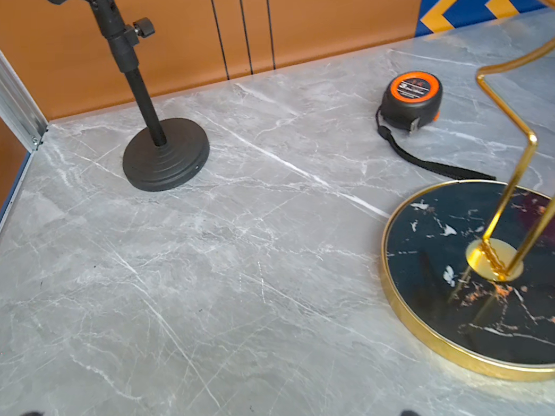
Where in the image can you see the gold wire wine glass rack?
(507,280)

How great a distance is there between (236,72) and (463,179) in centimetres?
35.4

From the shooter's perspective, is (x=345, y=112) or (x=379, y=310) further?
(x=345, y=112)

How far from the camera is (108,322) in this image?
1.014 ft

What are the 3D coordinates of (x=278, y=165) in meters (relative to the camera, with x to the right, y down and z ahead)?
(-0.002, -0.044, 0.412)

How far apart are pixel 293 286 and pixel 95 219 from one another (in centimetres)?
24.4

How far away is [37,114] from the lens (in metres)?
0.550

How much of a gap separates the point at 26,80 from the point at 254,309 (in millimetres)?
506

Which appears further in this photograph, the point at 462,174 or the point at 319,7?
the point at 319,7

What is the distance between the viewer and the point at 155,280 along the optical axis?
1.092 ft

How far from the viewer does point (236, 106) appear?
489 mm

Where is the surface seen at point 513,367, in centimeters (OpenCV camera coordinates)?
(14.8, 9.6, 24.9)

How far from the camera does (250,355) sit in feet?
0.926

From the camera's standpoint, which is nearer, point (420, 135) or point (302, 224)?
point (302, 224)

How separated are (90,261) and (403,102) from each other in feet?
1.192

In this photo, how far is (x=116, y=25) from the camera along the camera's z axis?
320mm

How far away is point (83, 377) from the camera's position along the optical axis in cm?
28.0

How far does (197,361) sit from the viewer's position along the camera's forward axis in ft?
0.924
